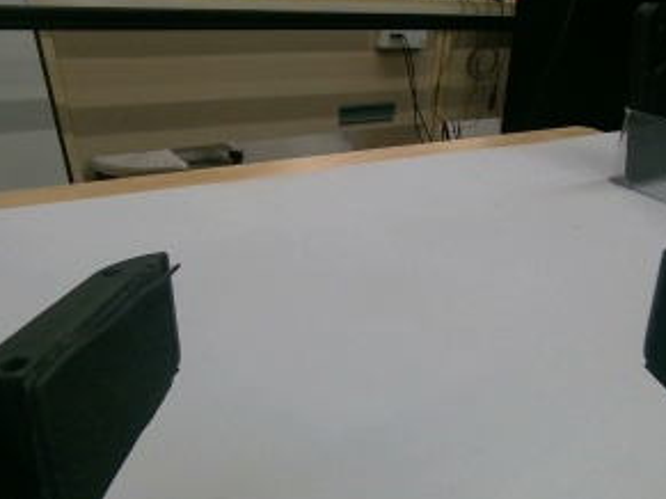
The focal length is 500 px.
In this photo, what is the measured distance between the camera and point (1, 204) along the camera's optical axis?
0.449 meters

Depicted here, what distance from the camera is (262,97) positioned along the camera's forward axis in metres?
1.499

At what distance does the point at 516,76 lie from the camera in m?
1.506

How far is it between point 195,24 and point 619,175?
89.4 centimetres

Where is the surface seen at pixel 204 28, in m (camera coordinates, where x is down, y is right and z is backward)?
(-0.467, -0.270, -1.053)

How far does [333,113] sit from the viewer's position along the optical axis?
5.316ft

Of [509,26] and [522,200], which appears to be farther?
[509,26]

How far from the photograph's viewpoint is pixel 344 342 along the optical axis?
0.263 meters

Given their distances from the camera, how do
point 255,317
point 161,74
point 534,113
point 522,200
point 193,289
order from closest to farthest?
point 255,317
point 193,289
point 522,200
point 161,74
point 534,113

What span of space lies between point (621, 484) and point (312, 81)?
4.888ft

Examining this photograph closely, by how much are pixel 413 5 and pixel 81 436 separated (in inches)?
64.84

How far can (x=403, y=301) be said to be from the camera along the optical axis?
0.978ft

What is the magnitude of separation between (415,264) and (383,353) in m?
0.096

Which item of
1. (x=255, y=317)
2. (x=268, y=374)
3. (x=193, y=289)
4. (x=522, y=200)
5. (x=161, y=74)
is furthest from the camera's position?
(x=161, y=74)

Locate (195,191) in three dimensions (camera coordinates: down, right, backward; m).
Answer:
(-0.051, -0.118, -0.436)

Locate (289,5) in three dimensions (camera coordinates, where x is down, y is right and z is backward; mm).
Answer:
(-648, -114, -1312)

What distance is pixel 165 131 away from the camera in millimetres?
1439

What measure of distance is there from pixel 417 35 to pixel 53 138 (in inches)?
43.48

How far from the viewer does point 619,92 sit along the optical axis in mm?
1268

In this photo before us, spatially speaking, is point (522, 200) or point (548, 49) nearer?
point (522, 200)

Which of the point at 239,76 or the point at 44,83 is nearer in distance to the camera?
the point at 44,83

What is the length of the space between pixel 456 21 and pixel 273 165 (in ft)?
3.272

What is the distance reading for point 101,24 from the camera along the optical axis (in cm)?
96.7
